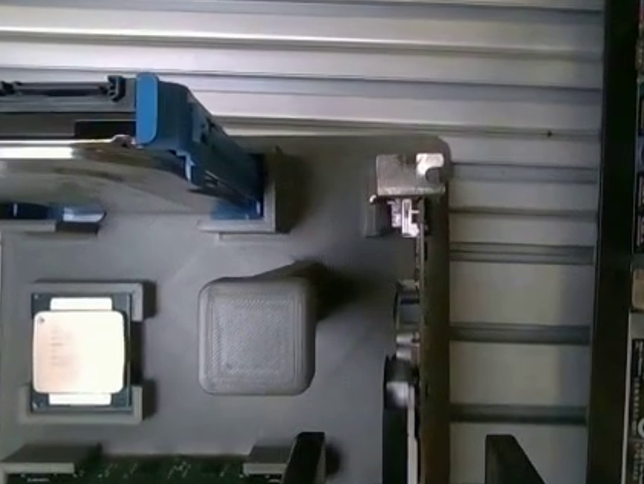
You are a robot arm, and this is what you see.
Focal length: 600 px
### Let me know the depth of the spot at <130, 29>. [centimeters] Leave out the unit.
30.5

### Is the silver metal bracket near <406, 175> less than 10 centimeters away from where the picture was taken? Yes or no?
no

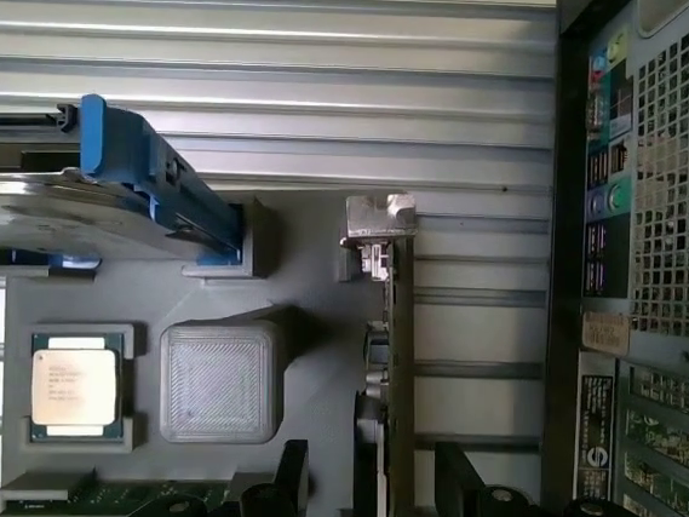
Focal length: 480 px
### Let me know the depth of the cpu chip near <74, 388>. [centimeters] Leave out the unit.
22.8

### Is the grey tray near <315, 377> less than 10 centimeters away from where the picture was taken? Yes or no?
no

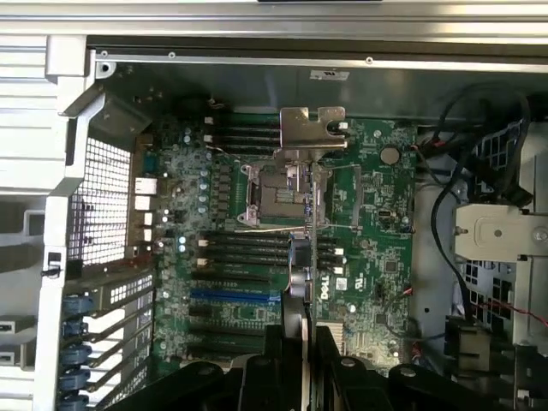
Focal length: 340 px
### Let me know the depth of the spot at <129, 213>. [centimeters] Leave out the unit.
35.5

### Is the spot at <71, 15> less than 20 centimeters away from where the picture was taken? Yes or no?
no

